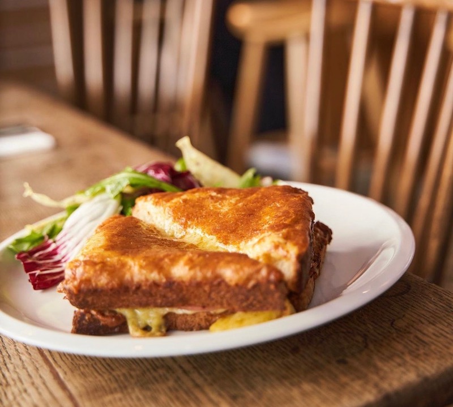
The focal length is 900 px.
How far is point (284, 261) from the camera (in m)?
0.397
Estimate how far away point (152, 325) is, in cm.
41.3
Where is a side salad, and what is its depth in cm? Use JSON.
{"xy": [110, 202], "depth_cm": 54.5}
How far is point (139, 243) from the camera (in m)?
0.429
